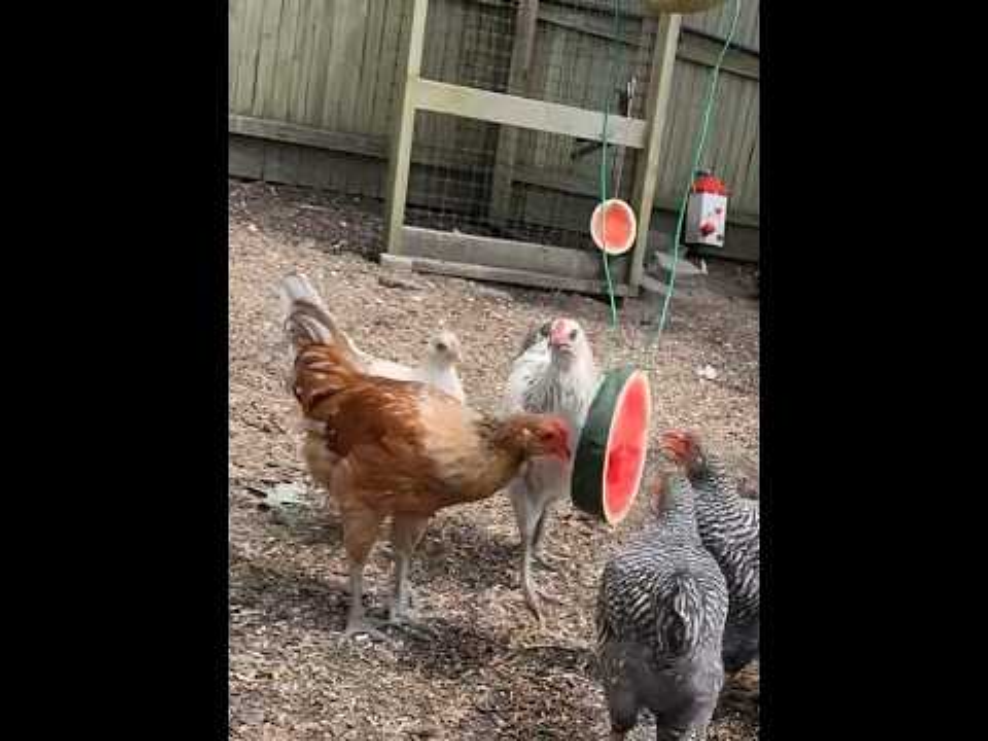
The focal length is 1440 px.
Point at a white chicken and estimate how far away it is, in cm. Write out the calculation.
Pixel: (558, 394)
Endpoints: (525, 604), (560, 320)
Size in pixels = sqrt((560 - 525)^2 + (604 - 320)^2) = 286 px
Physical size: about 39.9 cm
Depth = focal length * physical size / size in pixels = 1440 * 39.9 / 286 = 200.9 cm
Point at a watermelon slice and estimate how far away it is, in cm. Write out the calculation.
Pixel: (612, 445)
Endpoints: (597, 515), (628, 369)
Size in pixels = sqrt((628 - 597)^2 + (515 - 369)^2) = 149 px
Physical size: about 17.6 cm
Depth = focal length * physical size / size in pixels = 1440 * 17.6 / 149 = 170.1 cm
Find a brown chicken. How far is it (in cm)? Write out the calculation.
Pixel: (400, 455)
Endpoints: (293, 381), (474, 501)
Size in pixels = sqrt((474 - 293)^2 + (501 - 381)^2) = 217 px
Physical size: about 28.4 cm
Depth = focal length * physical size / size in pixels = 1440 * 28.4 / 217 = 188.5 cm
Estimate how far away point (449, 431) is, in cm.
186.6
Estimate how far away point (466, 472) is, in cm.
186.3
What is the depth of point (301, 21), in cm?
235.8
